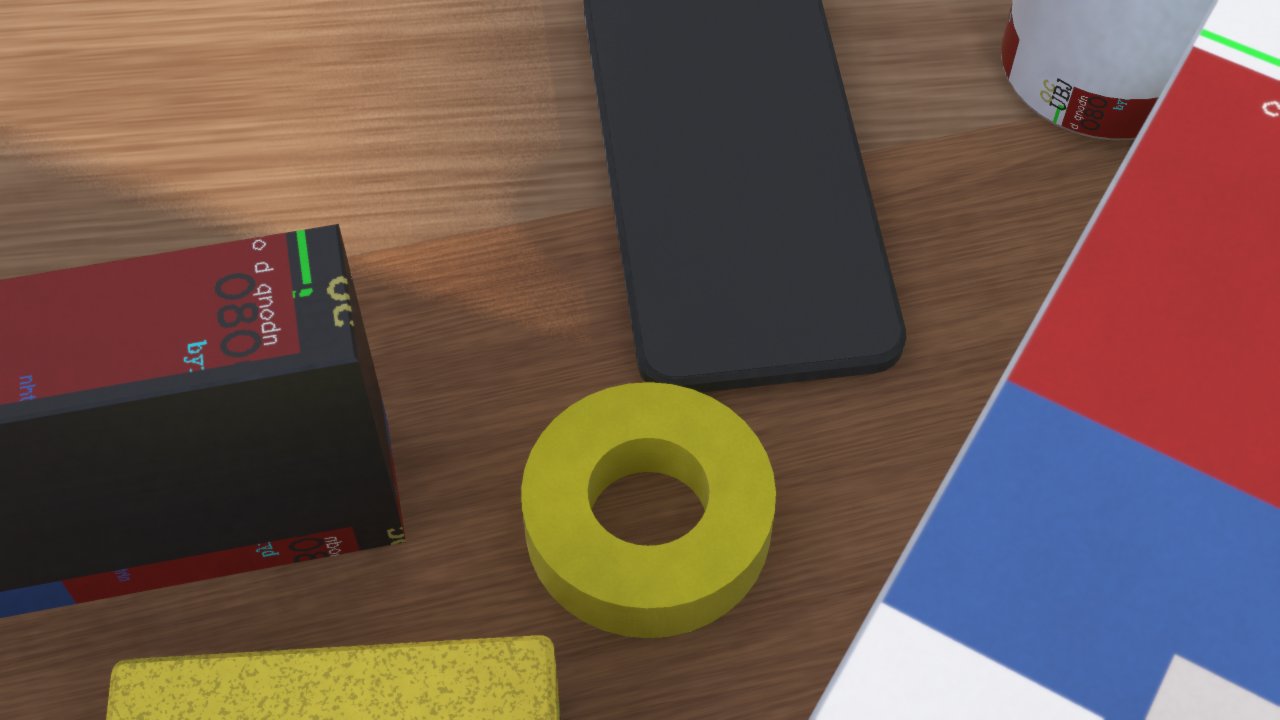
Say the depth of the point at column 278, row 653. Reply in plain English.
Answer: About 0.400 m from the camera.
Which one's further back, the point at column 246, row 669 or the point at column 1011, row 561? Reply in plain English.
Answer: The point at column 246, row 669, by depth.
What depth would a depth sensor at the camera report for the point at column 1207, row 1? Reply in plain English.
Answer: Roughly 0.478 m.
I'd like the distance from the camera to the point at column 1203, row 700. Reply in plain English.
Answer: It's roughly 0.203 m from the lens.
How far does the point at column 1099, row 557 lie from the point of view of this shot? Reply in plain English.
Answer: Somewhere near 0.213 m.
